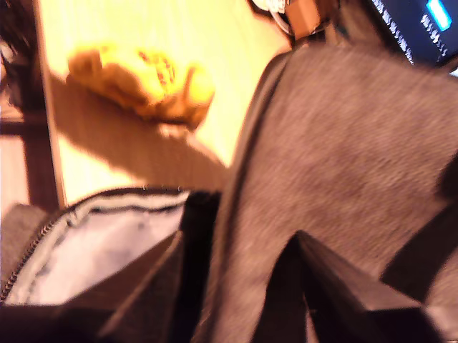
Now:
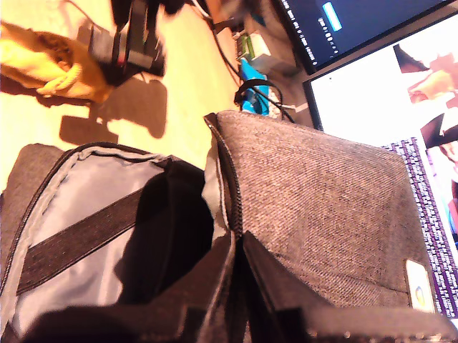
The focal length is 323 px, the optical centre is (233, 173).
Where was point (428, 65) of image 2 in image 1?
out of view
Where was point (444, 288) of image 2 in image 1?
out of view
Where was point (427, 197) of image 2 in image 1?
out of view
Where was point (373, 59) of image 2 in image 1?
out of view
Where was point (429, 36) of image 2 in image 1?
out of view
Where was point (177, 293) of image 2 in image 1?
on the gripper
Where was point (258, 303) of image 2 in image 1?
on the gripper
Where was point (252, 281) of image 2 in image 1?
on the gripper
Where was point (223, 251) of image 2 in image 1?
on the gripper
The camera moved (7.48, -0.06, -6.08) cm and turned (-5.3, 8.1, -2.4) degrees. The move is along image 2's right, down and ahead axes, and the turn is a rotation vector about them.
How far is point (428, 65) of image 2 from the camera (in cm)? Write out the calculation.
In image 1: out of view, so can't triangulate
Estimated depth: about 49.7 cm
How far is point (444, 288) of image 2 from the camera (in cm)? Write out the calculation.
In image 1: out of view, so can't triangulate
Estimated depth: about 48.4 cm
